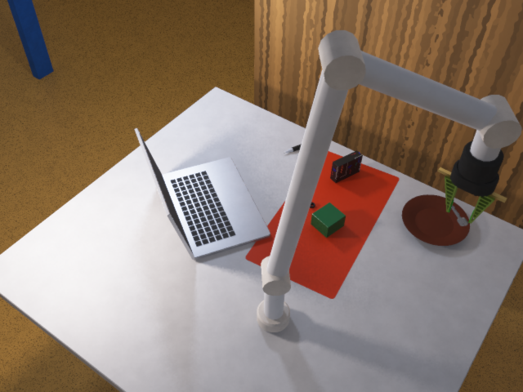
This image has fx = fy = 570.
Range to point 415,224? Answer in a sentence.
It's about 158 centimeters away.
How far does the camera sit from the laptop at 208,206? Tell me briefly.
161 centimeters, roughly.
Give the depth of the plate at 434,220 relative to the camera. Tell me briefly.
Roughly 159 centimeters from the viewpoint.
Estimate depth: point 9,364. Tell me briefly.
Depth: 201 centimeters.
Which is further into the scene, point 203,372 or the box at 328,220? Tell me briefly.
the box at 328,220
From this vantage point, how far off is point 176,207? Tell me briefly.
Maybe 160 centimeters.
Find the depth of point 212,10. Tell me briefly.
About 366 centimeters.
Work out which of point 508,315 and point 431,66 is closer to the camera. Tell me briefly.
Closer: point 431,66
